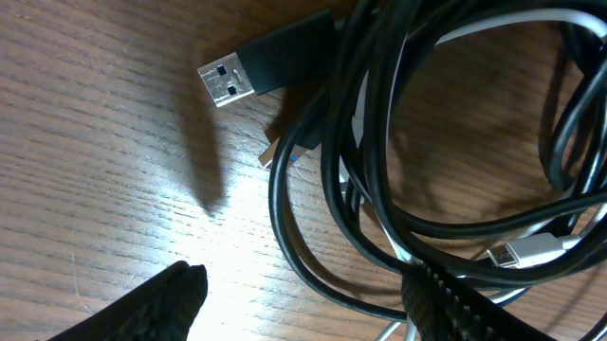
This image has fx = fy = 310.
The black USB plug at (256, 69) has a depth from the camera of nine centimetres.
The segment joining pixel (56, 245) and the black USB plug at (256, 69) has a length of ten centimetres.
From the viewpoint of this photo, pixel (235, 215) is eleven centimetres away.
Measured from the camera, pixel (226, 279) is thirteen centimetres away.
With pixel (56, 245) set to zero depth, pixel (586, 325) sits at five centimetres.
